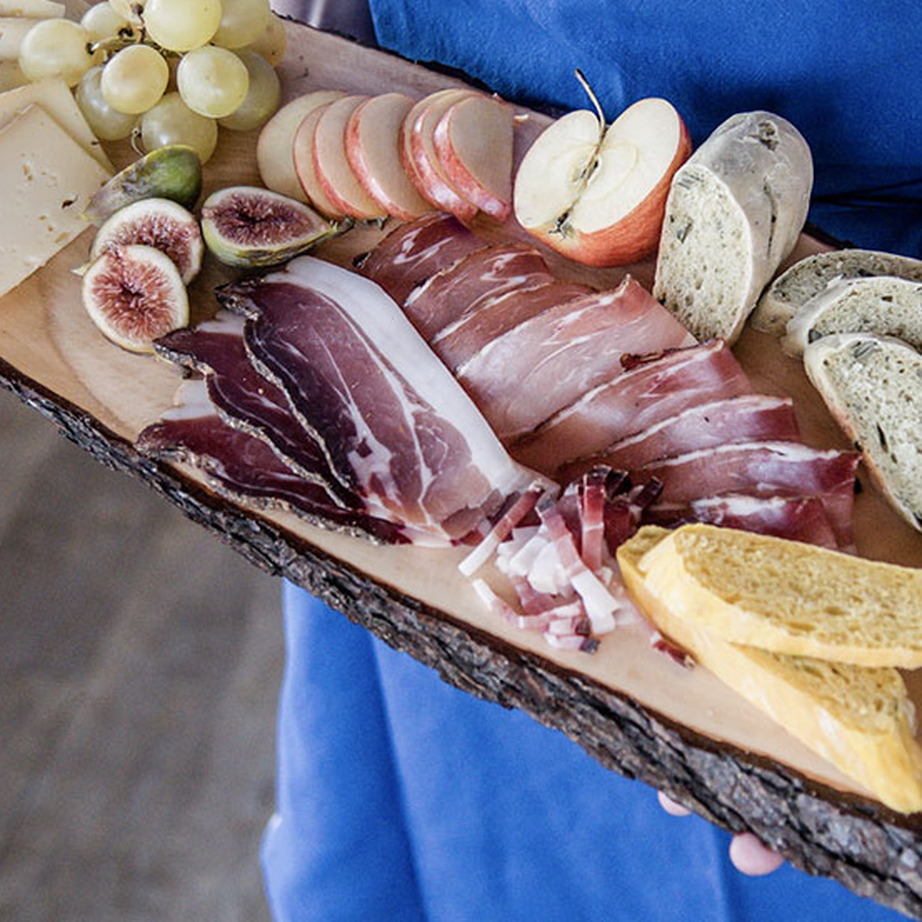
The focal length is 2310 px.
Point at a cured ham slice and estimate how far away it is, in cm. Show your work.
Position in the image: (377, 399)
Edge pixels: (264, 279), (484, 522)
Apparent size = sqrt((484 - 264)**2 + (522 - 279)**2) = 328 px
Real size ~ 12.8 cm
Depth = focal length * real size / apparent size = 2310 * 12.8 / 328 = 90.1 cm
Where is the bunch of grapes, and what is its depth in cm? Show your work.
Position in the image: (164, 54)
Edge pixels: (19, 49), (279, 59)
Apparent size = sqrt((279 - 19)**2 + (59 - 49)**2) = 260 px
Real size ~ 11.2 cm
Depth = focal length * real size / apparent size = 2310 * 11.2 / 260 = 99.5 cm
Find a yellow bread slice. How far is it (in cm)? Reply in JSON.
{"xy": [824, 597], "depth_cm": 83.6}
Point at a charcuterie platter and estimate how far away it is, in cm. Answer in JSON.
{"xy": [761, 764], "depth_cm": 83.4}
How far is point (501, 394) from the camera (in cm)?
92.2
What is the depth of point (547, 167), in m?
0.953
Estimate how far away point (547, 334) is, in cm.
91.7
